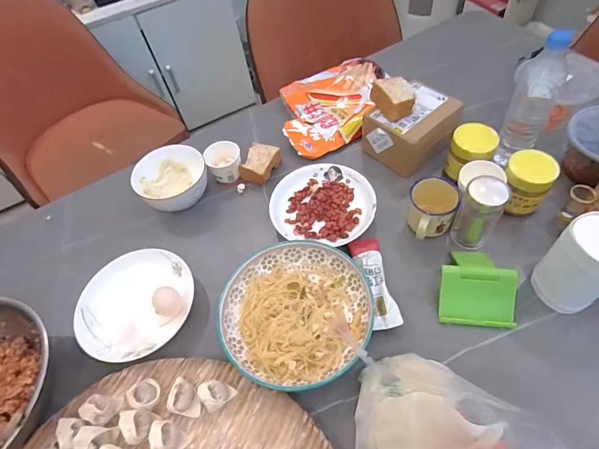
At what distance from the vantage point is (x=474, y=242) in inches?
23.56

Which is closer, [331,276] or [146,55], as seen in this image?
[331,276]

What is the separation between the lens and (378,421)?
434mm

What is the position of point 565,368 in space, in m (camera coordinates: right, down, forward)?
(0.341, 0.184, 0.476)

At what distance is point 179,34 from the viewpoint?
5.533ft

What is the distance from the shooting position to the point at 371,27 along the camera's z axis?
1157 millimetres

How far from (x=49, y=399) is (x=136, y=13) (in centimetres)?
153.3

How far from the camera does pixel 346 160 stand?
754mm

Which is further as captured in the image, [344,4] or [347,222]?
[344,4]

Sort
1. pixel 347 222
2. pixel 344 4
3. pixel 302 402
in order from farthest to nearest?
pixel 344 4 → pixel 347 222 → pixel 302 402

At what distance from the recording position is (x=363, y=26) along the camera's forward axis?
1.149 m

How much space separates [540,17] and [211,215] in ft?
6.650

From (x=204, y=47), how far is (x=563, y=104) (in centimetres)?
154.5

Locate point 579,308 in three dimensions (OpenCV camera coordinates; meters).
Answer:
(0.373, 0.112, 0.495)

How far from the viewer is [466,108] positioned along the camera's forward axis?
803mm

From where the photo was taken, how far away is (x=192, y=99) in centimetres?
188.0

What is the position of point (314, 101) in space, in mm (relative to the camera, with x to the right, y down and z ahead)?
(33, -262, 808)

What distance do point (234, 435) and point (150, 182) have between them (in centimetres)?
45.9

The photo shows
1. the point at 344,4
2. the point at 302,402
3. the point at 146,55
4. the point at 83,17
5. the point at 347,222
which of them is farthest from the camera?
the point at 146,55

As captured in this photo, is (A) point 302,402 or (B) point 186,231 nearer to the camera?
(A) point 302,402

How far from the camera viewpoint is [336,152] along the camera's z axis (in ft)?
2.493

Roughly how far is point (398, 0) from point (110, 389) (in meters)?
2.217

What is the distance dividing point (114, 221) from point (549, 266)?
0.704m
